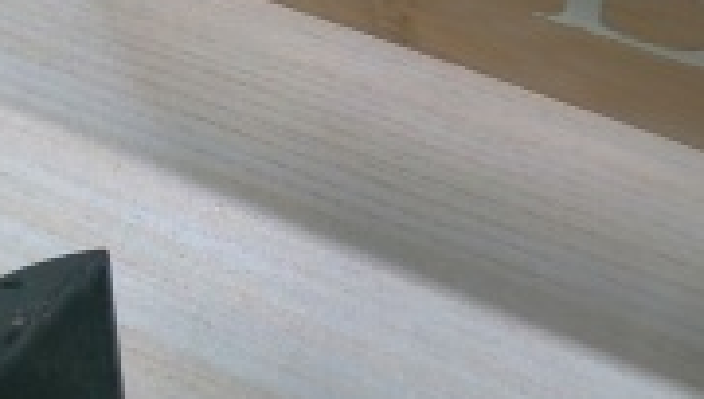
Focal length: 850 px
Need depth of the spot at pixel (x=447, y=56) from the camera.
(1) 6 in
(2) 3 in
(1) 6 in
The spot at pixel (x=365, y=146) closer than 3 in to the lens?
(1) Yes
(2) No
(2) No
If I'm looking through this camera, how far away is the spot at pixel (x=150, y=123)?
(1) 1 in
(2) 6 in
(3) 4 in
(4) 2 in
(2) 6 in
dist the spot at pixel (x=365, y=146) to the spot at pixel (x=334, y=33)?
1 in
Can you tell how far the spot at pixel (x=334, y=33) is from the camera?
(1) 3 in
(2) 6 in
(2) 6 in
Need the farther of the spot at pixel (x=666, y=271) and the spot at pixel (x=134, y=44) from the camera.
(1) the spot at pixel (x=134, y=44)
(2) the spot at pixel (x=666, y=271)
(1) the spot at pixel (x=134, y=44)
